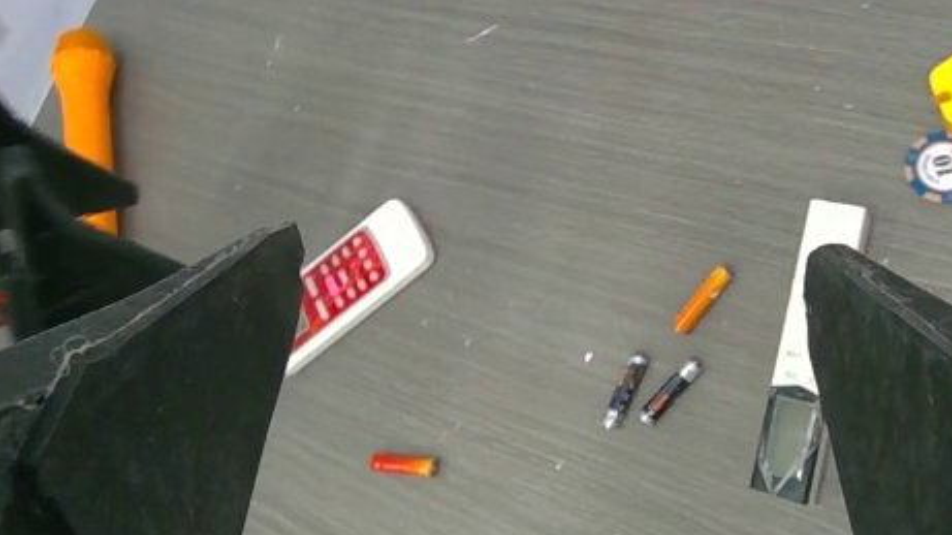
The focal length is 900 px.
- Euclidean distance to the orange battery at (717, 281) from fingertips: 14.2 inches
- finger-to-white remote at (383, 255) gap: 17.7 inches
